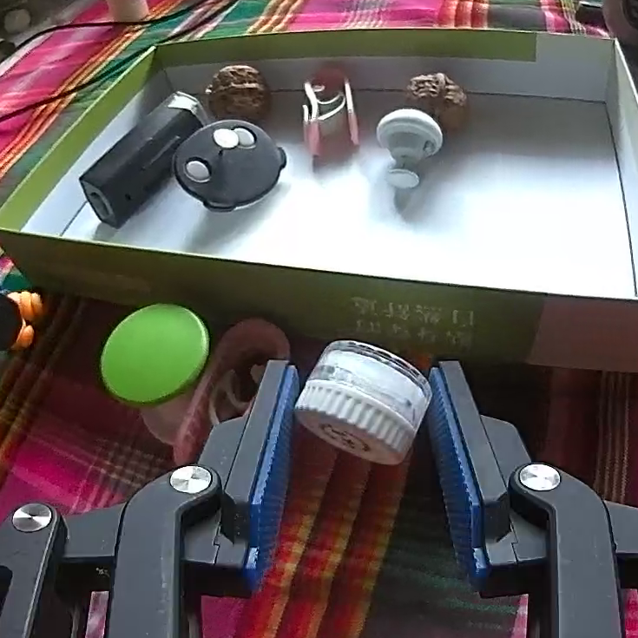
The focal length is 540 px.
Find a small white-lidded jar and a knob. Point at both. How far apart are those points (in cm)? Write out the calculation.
Small white-lidded jar: pixel (362, 412), depth ~ 10.3 cm
Knob: pixel (410, 142), depth ~ 20.3 cm
Offset across the image ~ 7.5 cm
Depth offset = 20.3 - 10.3 = 10.0 cm
Straight-line distance = sqrt(offset across the image**2 + depth offset**2) = sqrt(7.5**2 + 10.0**2) = 12.5 cm
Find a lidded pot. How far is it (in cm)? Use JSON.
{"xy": [154, 356], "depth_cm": 13.5}
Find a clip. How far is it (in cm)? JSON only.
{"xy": [329, 116], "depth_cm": 22.4}
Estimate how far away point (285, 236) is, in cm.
19.8
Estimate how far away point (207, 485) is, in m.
0.08
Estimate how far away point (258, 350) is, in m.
0.15
